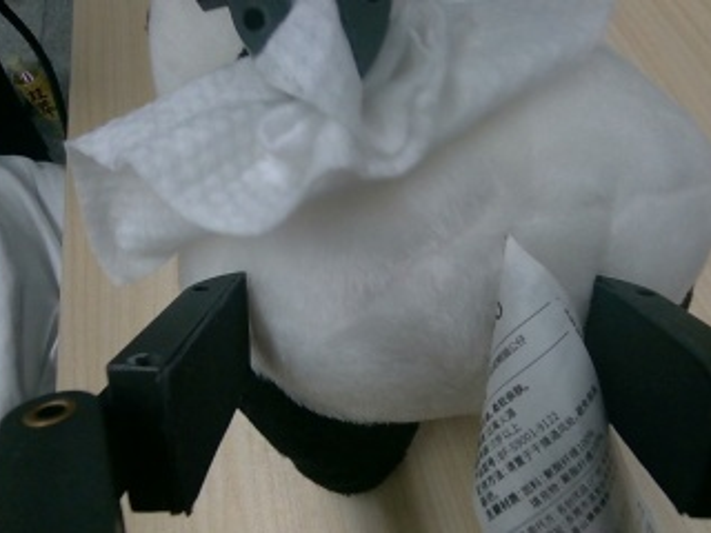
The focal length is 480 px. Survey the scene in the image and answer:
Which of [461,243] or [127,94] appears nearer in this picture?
[461,243]

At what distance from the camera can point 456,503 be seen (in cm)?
16.9

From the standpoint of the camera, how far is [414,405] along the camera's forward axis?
101mm

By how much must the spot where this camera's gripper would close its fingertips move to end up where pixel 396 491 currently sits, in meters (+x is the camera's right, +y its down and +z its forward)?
(0.003, 0.074, 0.060)

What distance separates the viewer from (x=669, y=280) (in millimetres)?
86

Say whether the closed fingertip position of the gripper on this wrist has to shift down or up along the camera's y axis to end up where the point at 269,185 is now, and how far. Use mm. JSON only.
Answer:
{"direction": "up", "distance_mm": 20}

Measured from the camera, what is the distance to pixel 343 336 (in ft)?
0.314

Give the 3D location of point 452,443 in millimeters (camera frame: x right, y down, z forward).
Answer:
(36, 66, 178)

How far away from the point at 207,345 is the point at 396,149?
0.148 feet

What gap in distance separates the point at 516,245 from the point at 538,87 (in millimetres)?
31

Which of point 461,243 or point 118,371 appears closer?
point 118,371

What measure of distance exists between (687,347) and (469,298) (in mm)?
35

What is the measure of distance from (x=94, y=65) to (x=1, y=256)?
13.2cm

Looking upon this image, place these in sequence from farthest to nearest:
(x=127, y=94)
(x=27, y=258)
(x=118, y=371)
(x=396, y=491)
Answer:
(x=27, y=258)
(x=127, y=94)
(x=396, y=491)
(x=118, y=371)

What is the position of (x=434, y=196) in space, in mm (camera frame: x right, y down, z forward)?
(15, -13, 92)

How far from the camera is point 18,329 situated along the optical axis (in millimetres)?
292

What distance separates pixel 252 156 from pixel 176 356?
0.035 meters

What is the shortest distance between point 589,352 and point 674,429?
20mm

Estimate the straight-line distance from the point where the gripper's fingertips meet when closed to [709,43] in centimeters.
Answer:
26.5

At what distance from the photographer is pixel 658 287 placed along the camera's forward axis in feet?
0.281

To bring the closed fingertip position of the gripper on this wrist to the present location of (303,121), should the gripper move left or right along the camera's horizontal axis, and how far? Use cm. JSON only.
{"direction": "left", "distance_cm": 2.0}

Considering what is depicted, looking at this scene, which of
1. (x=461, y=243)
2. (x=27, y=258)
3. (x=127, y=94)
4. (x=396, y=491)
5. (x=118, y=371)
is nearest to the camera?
(x=118, y=371)

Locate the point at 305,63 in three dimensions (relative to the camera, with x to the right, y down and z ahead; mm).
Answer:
(-7, -30, 72)

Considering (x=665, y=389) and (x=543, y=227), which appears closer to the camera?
(x=665, y=389)

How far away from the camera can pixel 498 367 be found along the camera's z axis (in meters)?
0.077

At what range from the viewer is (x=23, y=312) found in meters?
0.303

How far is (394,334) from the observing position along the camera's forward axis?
93mm
